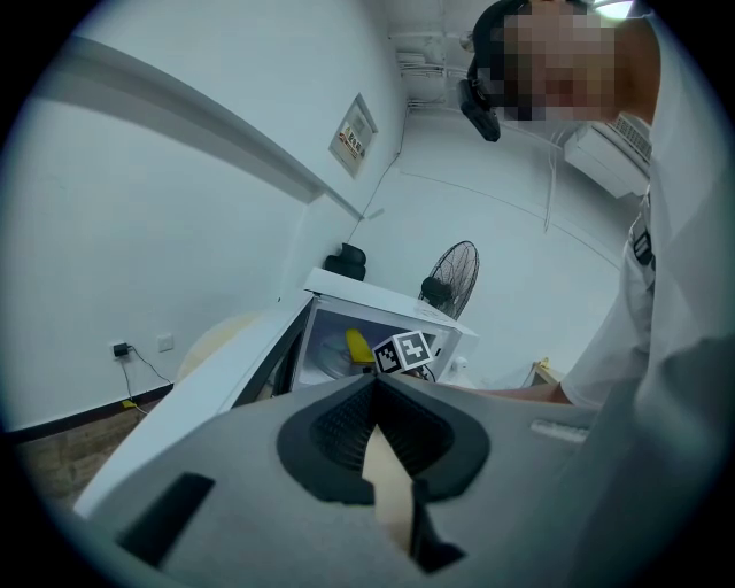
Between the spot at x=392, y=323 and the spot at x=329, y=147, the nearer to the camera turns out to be the spot at x=392, y=323.
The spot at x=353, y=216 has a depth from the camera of 155.5 centimeters.
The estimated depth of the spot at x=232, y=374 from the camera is 7.6 centimeters.
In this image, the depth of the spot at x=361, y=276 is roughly 172.1 centimeters.
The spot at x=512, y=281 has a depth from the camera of 137.2 centimeters.
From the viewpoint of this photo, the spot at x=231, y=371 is 7.7 centimeters away.
